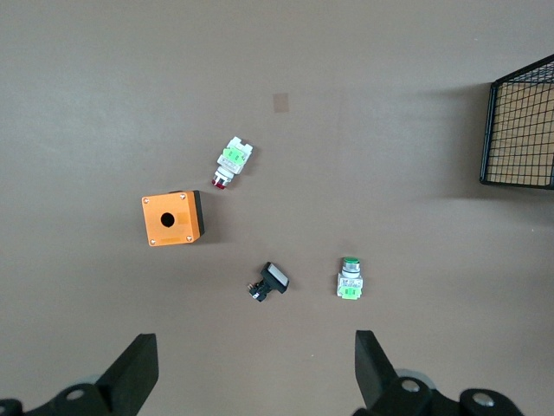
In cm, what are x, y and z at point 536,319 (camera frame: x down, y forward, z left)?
(18.1, 56.2, -43.3)

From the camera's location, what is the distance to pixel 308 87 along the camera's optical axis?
0.530 metres

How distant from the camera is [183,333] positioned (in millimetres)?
602

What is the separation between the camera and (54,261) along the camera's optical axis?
0.596m

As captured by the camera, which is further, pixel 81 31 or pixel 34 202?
pixel 34 202

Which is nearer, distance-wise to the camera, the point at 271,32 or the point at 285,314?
the point at 271,32

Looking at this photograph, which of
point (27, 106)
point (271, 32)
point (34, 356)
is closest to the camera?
point (271, 32)

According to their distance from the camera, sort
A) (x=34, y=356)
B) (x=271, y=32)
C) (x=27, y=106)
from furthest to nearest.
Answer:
(x=34, y=356)
(x=27, y=106)
(x=271, y=32)

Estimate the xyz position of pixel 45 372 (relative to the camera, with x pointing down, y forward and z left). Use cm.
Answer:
(30.3, 62.9, 44.3)

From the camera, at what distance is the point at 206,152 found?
55.4 cm

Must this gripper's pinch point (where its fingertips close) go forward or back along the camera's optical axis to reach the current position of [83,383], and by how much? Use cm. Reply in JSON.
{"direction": "back", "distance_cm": 5.5}

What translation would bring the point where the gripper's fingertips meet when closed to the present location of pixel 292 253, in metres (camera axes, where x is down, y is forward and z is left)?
(0.008, 0.406, -0.032)

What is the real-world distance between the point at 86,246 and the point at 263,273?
12.62 inches

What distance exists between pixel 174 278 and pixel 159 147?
0.743ft

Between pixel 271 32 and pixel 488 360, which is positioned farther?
pixel 488 360

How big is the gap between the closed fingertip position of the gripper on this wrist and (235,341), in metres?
0.471

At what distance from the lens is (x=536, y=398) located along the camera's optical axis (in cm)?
58.2

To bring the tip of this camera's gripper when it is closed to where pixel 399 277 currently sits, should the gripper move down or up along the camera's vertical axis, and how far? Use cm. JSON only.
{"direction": "down", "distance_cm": 4.9}

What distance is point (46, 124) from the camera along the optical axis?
0.562 meters

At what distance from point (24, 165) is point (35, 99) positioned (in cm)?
11.5

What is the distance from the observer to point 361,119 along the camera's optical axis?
1.746ft

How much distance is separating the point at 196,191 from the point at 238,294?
0.192 m

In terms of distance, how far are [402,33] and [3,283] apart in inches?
31.83

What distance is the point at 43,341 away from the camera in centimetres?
62.0

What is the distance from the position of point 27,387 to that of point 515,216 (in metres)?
0.929

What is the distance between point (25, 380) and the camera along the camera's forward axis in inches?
24.94

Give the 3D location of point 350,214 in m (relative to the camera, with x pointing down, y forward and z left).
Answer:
(0.004, 0.555, -0.116)
